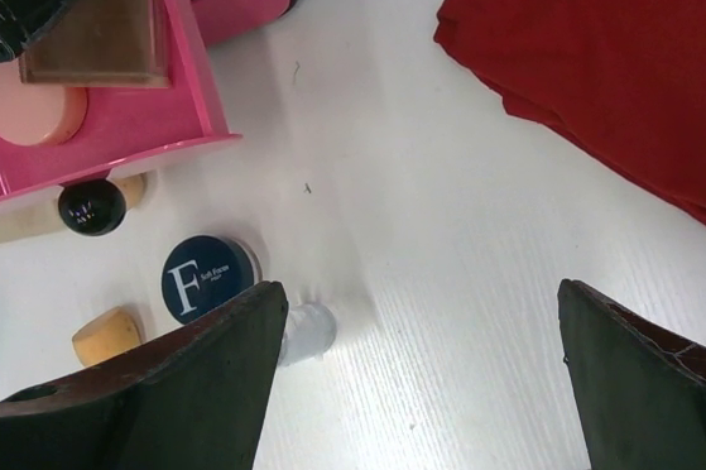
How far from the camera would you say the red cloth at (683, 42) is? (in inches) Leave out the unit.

12

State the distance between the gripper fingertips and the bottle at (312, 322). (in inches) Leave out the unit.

8

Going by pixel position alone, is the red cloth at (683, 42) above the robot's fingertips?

yes

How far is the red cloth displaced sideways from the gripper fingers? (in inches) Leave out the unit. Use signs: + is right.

6

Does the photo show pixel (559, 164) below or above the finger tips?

above

